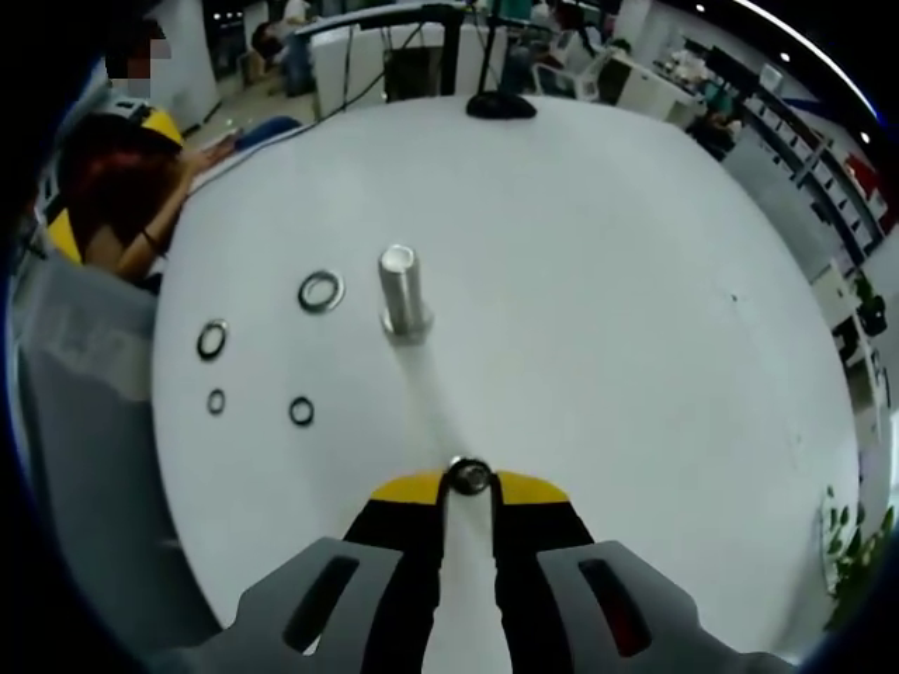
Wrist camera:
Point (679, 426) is 0 inches above the work surface.
